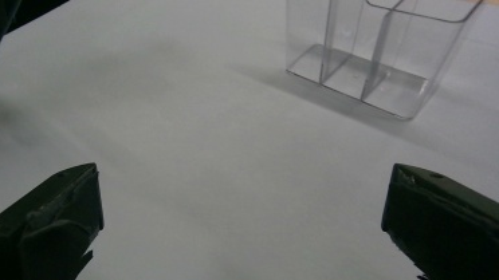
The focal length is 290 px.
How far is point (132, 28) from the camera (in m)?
0.42
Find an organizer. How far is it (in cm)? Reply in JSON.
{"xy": [372, 46], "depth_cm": 22.1}
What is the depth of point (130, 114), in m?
0.31
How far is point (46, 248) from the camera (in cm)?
6.3
